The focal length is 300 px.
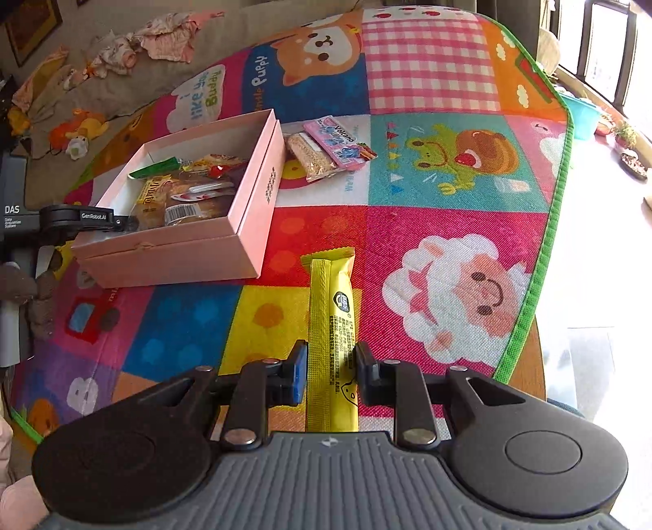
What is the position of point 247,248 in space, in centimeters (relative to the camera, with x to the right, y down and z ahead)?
(-6.4, -2.1, 22.8)

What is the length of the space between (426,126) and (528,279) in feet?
0.827

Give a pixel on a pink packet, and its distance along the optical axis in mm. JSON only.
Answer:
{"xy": [338, 140], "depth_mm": 335}

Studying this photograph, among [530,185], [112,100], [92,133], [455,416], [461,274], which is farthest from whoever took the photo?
[112,100]

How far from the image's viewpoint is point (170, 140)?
13.19 inches

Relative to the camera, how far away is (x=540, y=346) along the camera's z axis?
18.2 cm

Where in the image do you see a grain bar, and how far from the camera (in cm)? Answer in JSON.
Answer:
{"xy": [308, 157], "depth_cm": 32.0}

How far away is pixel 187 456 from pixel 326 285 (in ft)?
0.325

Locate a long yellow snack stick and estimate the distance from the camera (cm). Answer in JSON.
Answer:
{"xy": [332, 309], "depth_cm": 13.1}

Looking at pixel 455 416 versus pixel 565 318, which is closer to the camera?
pixel 455 416

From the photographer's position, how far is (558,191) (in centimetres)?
26.5

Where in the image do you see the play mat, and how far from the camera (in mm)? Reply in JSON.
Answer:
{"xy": [448, 195], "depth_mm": 286}

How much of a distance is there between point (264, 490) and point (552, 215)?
0.333m

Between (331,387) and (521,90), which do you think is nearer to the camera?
(331,387)

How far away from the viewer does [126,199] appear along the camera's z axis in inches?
12.14

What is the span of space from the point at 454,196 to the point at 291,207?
167mm

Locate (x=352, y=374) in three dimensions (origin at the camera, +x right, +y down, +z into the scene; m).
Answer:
(0.009, 0.040, 0.118)

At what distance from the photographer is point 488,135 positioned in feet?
1.089

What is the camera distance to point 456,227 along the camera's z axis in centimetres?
25.9

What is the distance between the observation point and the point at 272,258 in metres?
0.266

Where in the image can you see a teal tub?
(582, 116)

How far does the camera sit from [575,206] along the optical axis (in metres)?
0.254
